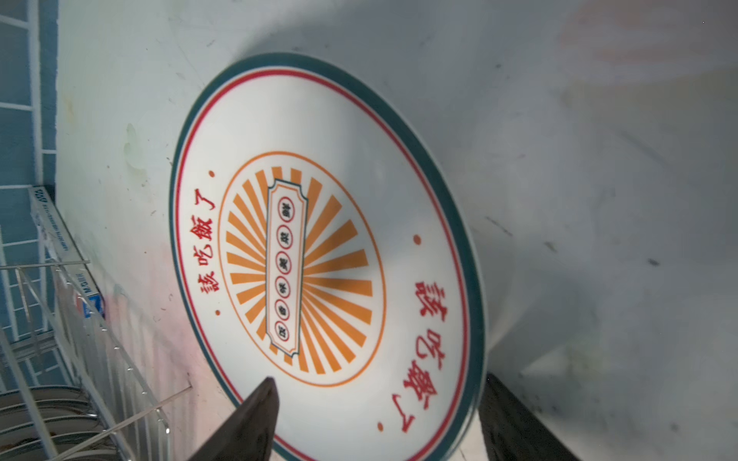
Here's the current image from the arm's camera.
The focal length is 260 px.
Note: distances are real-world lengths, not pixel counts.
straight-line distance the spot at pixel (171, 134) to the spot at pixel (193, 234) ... 69 millimetres.
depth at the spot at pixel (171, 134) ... 173 millimetres.
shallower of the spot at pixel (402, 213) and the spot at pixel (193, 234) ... The spot at pixel (402, 213).
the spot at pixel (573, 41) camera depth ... 66 millimetres.
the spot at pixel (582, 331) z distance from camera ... 78 millimetres.
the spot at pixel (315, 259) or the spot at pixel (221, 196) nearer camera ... The spot at pixel (315, 259).
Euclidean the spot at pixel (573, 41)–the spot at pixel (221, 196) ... 155 millimetres.
